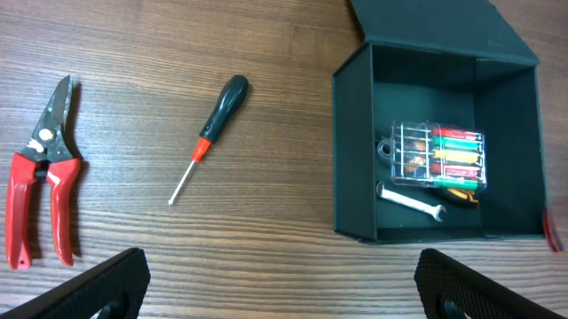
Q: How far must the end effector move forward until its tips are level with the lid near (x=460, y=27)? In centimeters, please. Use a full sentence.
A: The fingertips would draw level with the lid near (x=460, y=27) after a forward move of 26 cm.
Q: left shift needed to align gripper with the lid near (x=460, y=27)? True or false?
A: false
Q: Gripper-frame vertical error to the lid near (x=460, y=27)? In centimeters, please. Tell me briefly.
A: Move 7 cm up.
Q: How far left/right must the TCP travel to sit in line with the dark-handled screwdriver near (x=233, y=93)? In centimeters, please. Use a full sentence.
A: Centering the tool tip on the dark-handled screwdriver near (x=233, y=93) calls for a sideways translation of 5 cm to the left.
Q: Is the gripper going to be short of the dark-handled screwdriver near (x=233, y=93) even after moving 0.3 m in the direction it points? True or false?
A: false
